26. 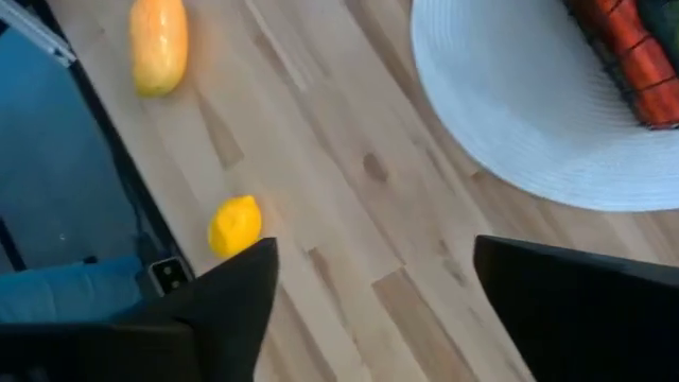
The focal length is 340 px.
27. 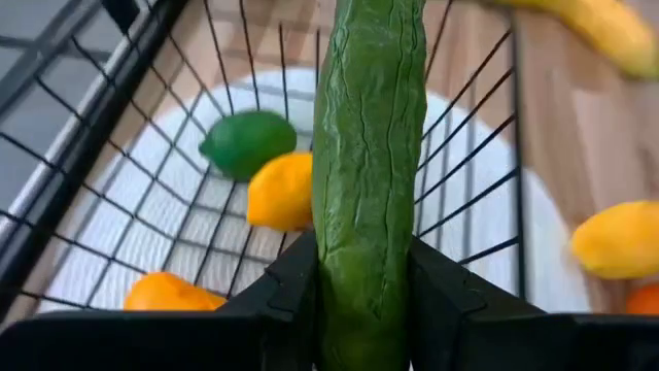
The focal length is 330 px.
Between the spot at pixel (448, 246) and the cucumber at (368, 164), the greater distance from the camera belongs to the spot at pixel (448, 246).
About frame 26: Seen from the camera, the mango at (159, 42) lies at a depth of 0.36 m.
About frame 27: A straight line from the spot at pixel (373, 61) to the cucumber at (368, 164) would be 0.03 m long.
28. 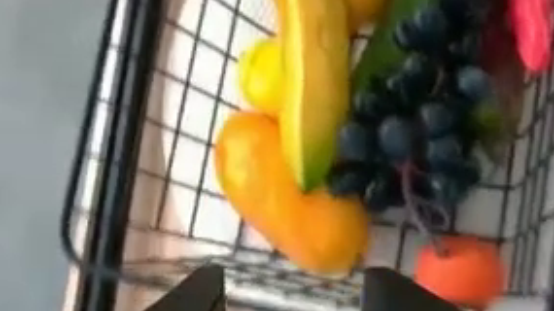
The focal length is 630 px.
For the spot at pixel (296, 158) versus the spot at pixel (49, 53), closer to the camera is the spot at pixel (296, 158).
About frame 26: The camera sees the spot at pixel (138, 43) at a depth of 0.36 m.
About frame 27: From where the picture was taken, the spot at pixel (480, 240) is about 0.25 m away.
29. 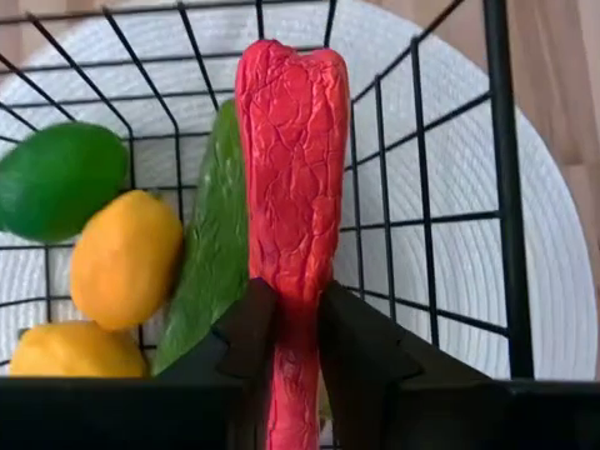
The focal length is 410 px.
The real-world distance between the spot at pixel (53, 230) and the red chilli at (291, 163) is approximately 0.15 m.
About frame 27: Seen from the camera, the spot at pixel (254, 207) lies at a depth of 0.21 m.
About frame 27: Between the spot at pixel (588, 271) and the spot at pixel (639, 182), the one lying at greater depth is the spot at pixel (639, 182).
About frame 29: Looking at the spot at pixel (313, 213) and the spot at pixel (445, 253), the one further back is the spot at pixel (445, 253).
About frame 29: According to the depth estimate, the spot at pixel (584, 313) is 0.22 m from the camera.
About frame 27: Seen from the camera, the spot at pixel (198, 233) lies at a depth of 0.25 m.
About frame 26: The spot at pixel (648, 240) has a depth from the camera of 0.30 m.
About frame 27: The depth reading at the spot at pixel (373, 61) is 0.09 m.
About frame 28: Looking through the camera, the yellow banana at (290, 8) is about 0.33 m away.
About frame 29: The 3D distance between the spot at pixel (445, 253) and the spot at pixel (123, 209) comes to 0.16 m.
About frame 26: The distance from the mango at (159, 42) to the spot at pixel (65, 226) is 1.40 m.
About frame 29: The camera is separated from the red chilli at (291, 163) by 0.09 m.
